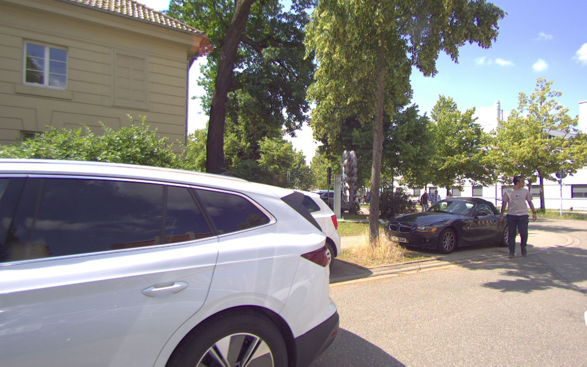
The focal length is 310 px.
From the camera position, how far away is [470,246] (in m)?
8.03

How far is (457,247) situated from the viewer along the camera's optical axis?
785cm

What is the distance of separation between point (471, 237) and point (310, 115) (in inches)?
198

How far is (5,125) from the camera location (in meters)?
10.9

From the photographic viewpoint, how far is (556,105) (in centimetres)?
2095

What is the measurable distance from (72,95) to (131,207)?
12706mm

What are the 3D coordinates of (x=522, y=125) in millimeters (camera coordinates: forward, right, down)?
(23901, 17421, -4199)

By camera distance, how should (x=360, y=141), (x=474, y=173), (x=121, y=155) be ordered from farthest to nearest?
(x=474, y=173) → (x=360, y=141) → (x=121, y=155)

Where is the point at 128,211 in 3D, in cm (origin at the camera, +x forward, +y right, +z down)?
(187, -98, 16)

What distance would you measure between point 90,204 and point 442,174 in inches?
1146

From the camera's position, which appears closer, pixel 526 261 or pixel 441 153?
pixel 526 261

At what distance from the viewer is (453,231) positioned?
7726 millimetres

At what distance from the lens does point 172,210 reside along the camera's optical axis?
1.95 meters

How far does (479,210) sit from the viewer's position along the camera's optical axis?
8.02 m

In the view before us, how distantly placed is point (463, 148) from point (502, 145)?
3571 millimetres

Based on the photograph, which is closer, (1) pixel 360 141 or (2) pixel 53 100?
(2) pixel 53 100

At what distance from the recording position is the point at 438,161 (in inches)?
1086

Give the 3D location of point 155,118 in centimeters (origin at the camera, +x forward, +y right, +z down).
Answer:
(1317, -572, -260)

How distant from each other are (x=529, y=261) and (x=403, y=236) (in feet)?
8.39

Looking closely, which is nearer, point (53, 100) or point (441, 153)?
point (53, 100)

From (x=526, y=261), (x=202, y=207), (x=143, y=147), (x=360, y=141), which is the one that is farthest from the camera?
(x=360, y=141)

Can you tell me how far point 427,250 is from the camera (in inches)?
296

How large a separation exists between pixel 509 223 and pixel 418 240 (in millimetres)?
2146
